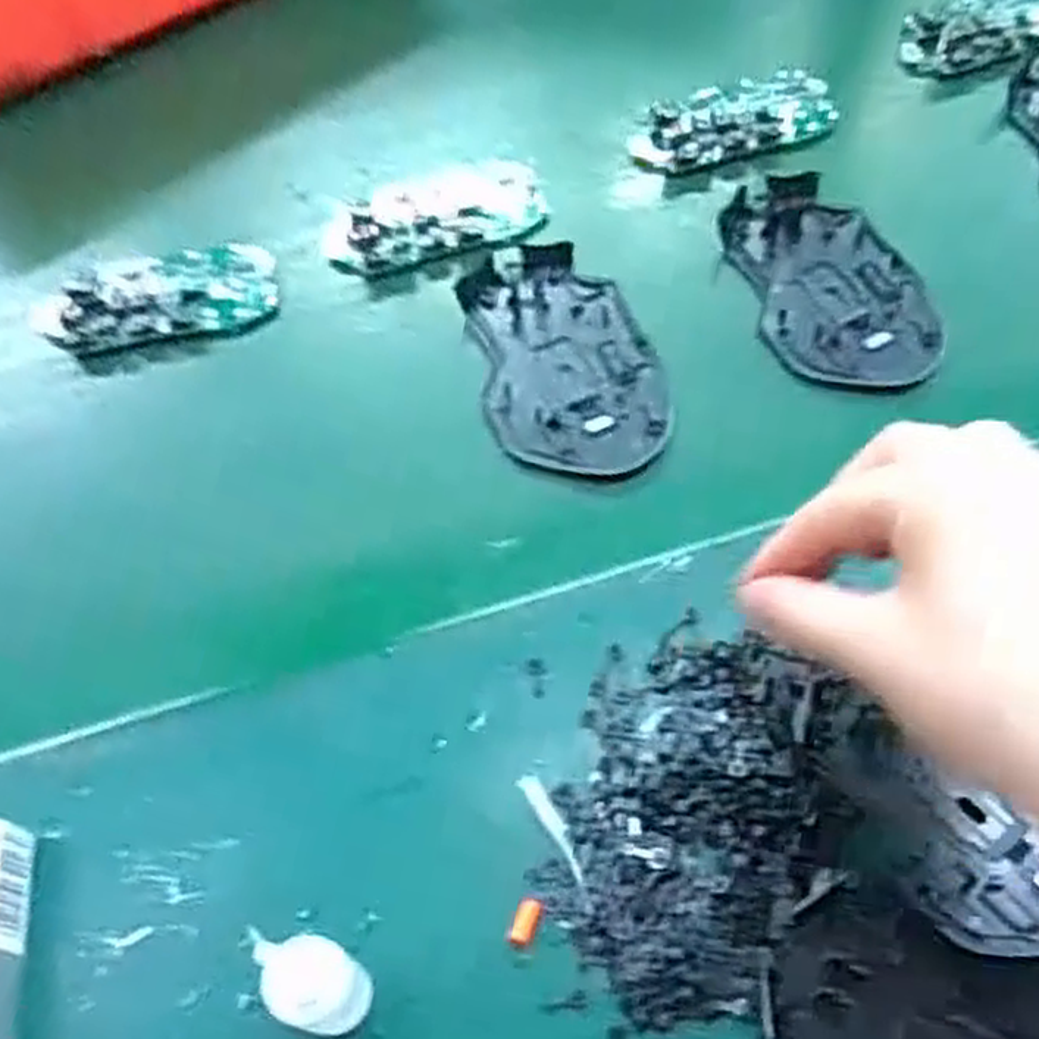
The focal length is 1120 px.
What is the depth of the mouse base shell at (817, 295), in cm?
48.6
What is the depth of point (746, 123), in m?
0.522
